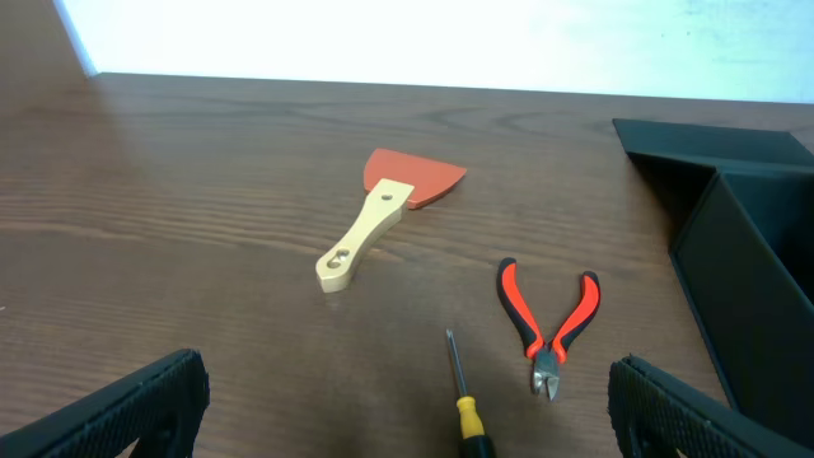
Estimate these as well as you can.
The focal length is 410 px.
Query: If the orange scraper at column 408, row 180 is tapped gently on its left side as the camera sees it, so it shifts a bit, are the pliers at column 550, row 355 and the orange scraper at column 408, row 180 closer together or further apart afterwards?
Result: Closer together.
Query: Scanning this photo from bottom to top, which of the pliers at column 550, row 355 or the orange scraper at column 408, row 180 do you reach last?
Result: The orange scraper.
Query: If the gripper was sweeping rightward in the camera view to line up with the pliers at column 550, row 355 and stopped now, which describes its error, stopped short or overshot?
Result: Stopped short.
